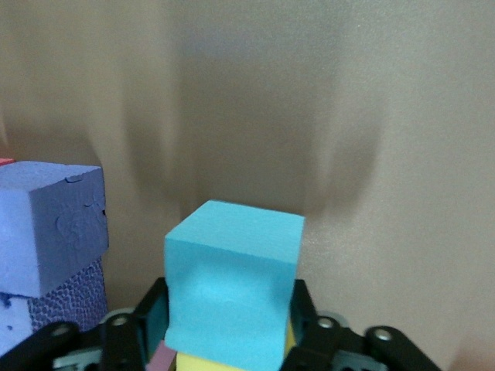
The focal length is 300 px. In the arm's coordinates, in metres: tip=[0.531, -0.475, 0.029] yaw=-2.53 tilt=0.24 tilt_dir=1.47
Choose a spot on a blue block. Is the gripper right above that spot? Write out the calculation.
Blue block: pixel (232, 285)
Spot straight below the gripper: (231, 301)
Offset right in the picture ≈ 0.008 m
Offset up in the picture ≈ 0.029 m
Picture right, in the arm's axes = (cos(yaw), sin(yaw)) = (cos(-2.53), sin(-2.53)) = (-0.819, -0.574)
Picture up, in the arm's axes = (-sin(yaw), cos(yaw)) = (0.574, -0.819)
Move = offset right * picture right + offset up * picture up = 0.008 * (-0.819, -0.574) + 0.029 * (0.574, -0.819) = (0.010, -0.028) m
New position = tip + move = (0.531, -0.475) + (0.010, -0.028) = (0.541, -0.503) m
Distance to move = sqrt(0.010^2 + (-0.028)^2) = 0.030 m
Lined up (within 0.02 m)? 0.030 >= 0.02, so no
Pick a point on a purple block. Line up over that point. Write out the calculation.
Purple block: pixel (47, 233)
Spot straight below the gripper: (231, 301)
Offset right in the picture ≈ -0.093 m
Offset up in the picture ≈ 0.042 m
Picture right, in the arm's axes = (cos(yaw), sin(yaw)) = (cos(-2.53), sin(-2.53)) = (-0.819, -0.574)
Picture up, in the arm's axes = (-sin(yaw), cos(yaw)) = (0.574, -0.819)
Move = offset right * picture right + offset up * picture up = -0.093 * (-0.819, -0.574) + 0.042 * (0.574, -0.819) = (0.100, 0.019) m
New position = tip + move = (0.531, -0.475) + (0.100, 0.019) = (0.631, -0.456) m
Distance to move = sqrt(0.100^2 + 0.019^2) = 0.102 m
Lined up to begin with (within 0.02 m)? 0.102 >= 0.02, so no
